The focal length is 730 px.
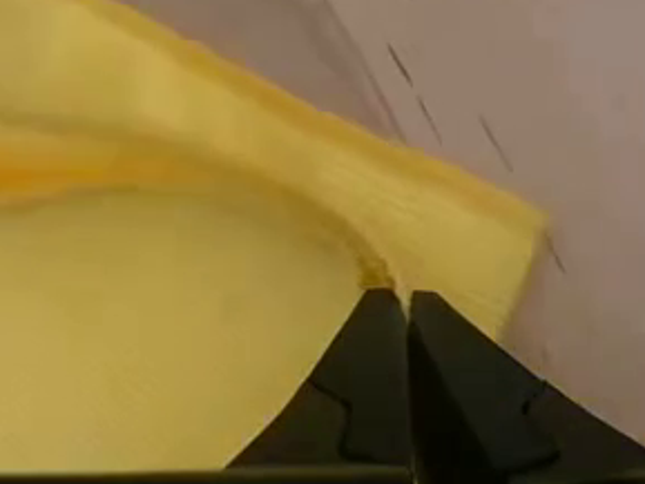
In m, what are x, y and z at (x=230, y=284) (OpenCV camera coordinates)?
(-0.019, 0.009, 0.151)

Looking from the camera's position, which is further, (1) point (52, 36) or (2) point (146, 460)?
(1) point (52, 36)

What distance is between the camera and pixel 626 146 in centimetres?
13.8

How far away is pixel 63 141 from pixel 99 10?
3.8 cm

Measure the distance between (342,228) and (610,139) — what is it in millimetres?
56

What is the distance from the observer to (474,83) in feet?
0.492

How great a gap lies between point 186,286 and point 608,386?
0.281 feet

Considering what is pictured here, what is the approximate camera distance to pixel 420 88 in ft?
0.504

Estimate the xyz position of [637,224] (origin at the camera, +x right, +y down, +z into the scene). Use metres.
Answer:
(0.060, -0.003, 0.134)

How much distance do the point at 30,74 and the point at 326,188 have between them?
0.281ft

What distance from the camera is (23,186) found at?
168 millimetres

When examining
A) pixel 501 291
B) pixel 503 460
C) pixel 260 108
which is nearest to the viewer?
pixel 503 460

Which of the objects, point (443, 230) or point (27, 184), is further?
point (27, 184)

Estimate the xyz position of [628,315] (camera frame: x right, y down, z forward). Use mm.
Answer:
(57, 14, 132)

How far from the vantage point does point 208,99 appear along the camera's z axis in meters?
0.163

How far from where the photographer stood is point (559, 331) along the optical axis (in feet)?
0.445

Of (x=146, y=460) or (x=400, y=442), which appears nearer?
(x=400, y=442)

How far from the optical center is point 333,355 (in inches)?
3.27

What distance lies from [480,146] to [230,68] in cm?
5.9

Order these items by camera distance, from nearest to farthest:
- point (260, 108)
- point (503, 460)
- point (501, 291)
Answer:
point (503, 460) < point (501, 291) < point (260, 108)

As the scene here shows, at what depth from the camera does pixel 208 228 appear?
0.155 meters

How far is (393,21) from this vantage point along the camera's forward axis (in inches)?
6.25

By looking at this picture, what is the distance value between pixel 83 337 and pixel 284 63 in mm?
76
